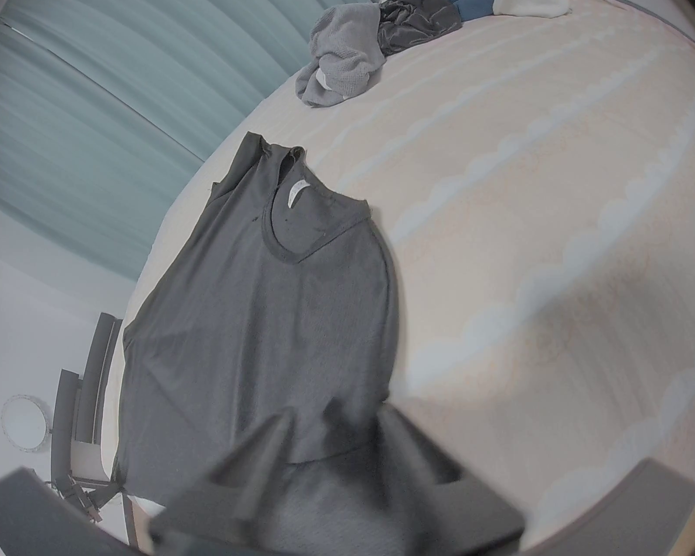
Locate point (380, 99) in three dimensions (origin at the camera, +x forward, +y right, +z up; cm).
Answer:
(22.8, 4.2, 21.0)

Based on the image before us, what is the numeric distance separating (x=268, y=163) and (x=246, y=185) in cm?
5.1

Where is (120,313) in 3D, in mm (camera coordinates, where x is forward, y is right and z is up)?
(1644, -2323, -336)

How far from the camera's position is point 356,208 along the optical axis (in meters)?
0.15

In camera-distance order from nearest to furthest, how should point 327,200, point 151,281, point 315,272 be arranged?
point 315,272 → point 327,200 → point 151,281

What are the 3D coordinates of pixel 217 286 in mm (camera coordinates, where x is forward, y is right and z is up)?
(225, -142, -8)

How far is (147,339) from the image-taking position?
0.32 meters

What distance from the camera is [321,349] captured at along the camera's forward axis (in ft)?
0.39

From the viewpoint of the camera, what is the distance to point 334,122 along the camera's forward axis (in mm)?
258

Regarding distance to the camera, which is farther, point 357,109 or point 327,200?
point 357,109

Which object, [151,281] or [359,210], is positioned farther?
[151,281]

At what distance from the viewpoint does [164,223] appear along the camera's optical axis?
983 mm

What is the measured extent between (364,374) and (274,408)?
0.06 metres

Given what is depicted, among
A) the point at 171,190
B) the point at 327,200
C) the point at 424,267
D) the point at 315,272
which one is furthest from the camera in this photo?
the point at 171,190

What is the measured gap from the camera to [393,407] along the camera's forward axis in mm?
90

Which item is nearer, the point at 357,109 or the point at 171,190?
the point at 357,109

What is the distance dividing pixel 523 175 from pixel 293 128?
36.1 cm

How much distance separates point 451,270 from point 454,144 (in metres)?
0.10

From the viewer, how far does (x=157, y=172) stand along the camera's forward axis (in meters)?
1.21

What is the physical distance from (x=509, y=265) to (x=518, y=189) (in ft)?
0.15

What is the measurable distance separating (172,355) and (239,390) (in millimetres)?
186

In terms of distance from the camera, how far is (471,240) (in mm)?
108

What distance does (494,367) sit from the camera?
8.0 centimetres
